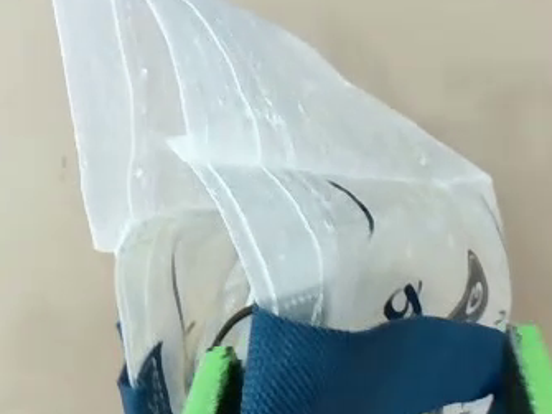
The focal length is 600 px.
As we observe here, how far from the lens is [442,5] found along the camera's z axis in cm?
40.9

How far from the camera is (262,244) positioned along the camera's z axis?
0.14 m

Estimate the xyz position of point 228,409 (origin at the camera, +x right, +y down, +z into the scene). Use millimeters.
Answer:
(-11, 45, 130)

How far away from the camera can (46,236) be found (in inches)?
22.17

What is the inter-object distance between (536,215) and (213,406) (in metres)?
0.31

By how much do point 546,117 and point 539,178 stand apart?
0.137 ft

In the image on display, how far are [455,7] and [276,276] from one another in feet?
1.09

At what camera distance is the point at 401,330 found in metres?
0.16

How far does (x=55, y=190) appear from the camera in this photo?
56.2 cm

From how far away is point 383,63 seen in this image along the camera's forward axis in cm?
42.8

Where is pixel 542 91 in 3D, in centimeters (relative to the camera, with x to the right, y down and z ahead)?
(17.9, -7.9, 37.5)

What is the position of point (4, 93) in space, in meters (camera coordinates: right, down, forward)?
(-0.296, -0.125, 0.603)

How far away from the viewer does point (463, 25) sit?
402 mm

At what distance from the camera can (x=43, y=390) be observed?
555 mm

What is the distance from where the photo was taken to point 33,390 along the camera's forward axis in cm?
56.2

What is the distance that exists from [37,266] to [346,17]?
0.38 metres

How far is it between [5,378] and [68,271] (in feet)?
0.51

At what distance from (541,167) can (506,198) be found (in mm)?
32
